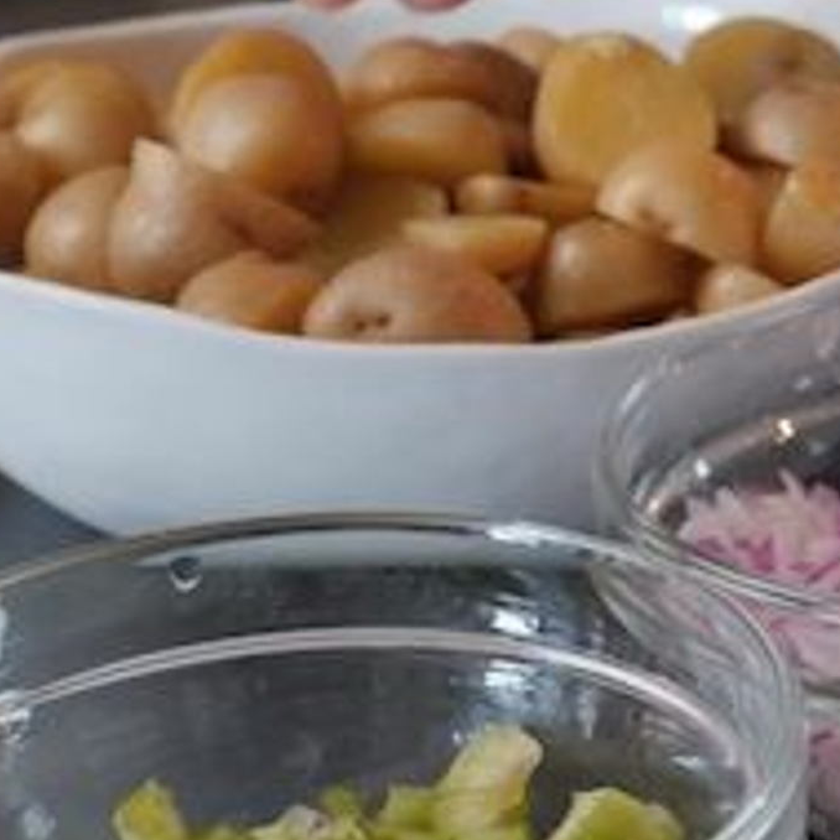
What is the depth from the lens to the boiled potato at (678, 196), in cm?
64.2
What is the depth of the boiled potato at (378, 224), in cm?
67.7
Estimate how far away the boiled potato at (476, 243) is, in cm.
64.0
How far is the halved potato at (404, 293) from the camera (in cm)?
60.2
